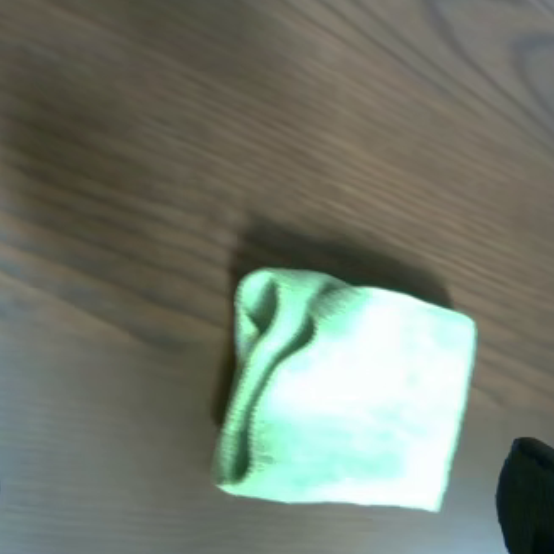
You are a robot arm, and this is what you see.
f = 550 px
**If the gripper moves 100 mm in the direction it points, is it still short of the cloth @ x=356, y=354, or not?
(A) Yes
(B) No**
(A)

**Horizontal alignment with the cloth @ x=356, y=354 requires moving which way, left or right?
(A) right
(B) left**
(A)

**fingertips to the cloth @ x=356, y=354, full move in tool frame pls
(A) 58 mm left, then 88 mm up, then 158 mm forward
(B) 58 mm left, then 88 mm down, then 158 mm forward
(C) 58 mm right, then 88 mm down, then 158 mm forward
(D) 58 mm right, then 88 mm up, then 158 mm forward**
(C)

